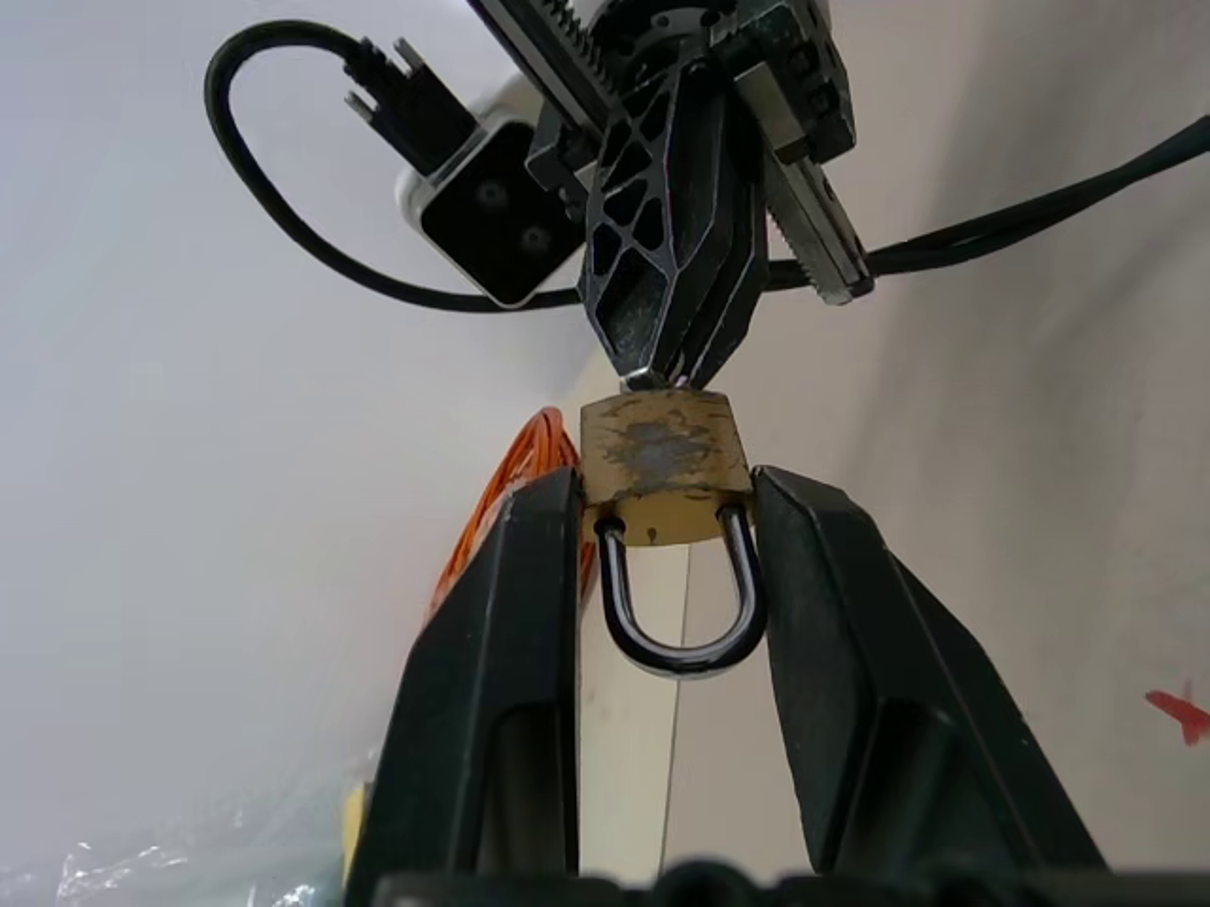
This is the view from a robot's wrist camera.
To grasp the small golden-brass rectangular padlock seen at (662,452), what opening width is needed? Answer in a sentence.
That'd be about 0.9 inches.
